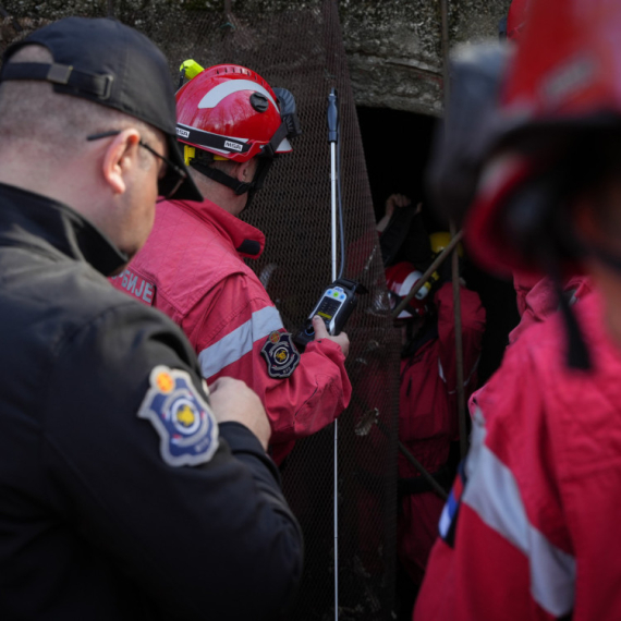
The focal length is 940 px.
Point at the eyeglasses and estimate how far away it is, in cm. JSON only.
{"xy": [169, 174], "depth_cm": 150.5}
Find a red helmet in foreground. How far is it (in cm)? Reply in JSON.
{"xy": [233, 122], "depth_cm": 198.5}
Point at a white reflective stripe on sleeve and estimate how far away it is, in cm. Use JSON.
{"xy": [516, 526], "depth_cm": 115.1}
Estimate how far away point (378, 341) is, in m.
2.262
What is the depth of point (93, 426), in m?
1.222
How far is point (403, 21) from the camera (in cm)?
270.5
